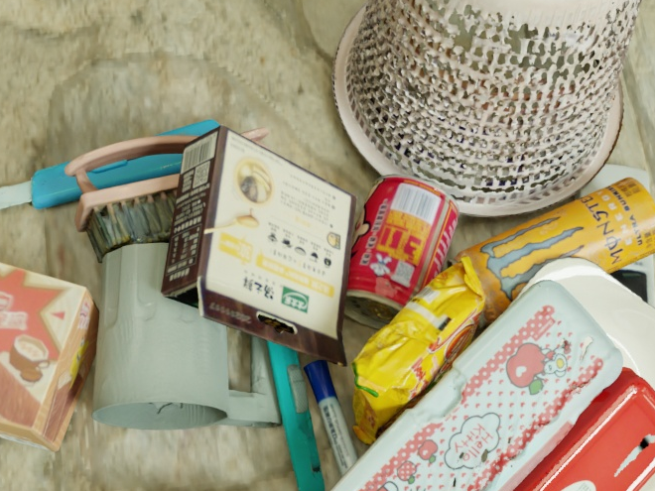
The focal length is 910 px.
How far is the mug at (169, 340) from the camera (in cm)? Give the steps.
Opposite edges: (95, 354), (268, 356)
Actual size across the line of sight ≈ 11.3 cm
Size in pixels = √((268 − 95)² + (356 − 354)²) = 173 px
Depth = focal length × actual size / size in pixels = 910 × 11.3 / 173 = 59.4 cm
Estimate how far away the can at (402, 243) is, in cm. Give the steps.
Opposite edges: (420, 181), (375, 329)
Actual size across the line of sight ≈ 10.8 cm
Size in pixels = √((420 − 375)² + (329 − 181)²) = 155 px
Depth = focal length × actual size / size in pixels = 910 × 10.8 / 155 = 63.4 cm
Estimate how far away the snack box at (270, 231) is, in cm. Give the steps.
Opposite edges: (195, 139), (344, 361)
Actual size across the line of sight ≈ 16.8 cm
Size in pixels = √((344 − 195)² + (361 − 139)²) = 267 px
Depth = focal length × actual size / size in pixels = 910 × 16.8 / 267 = 57.3 cm
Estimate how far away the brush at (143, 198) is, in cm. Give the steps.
Opposite edges: (68, 175), (180, 175)
Actual size across the line of sight ≈ 7.6 cm
Size in pixels = 180 − 68 = 112 px
Depth = focal length × actual size / size in pixels = 910 × 7.6 / 112 = 61.8 cm
